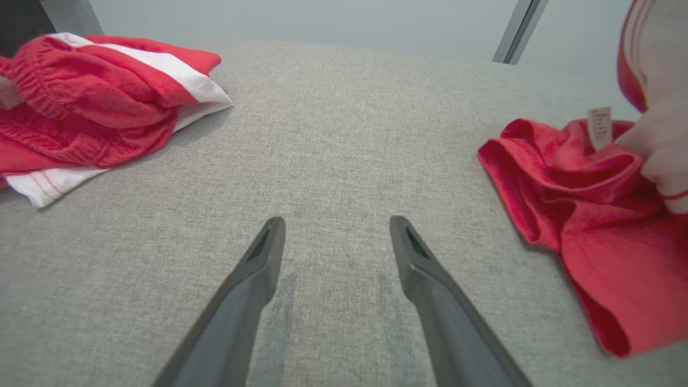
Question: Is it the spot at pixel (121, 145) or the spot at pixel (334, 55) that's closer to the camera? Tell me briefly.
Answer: The spot at pixel (121, 145) is closest.

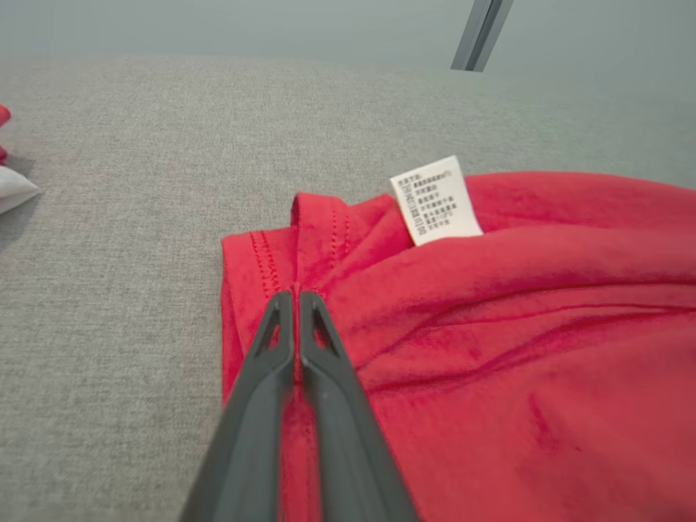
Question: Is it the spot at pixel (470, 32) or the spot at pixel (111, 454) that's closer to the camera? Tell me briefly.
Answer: The spot at pixel (111, 454) is closest.

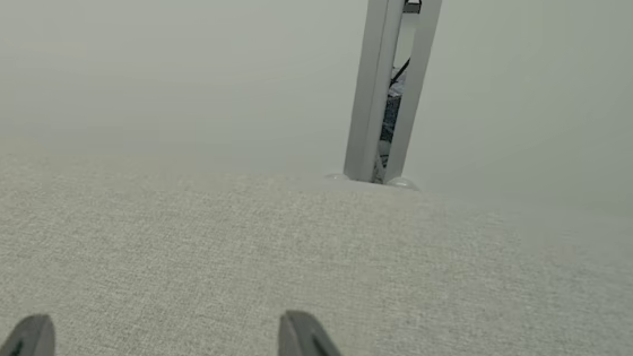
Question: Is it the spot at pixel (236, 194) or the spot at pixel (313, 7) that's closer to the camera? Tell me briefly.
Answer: The spot at pixel (236, 194) is closest.

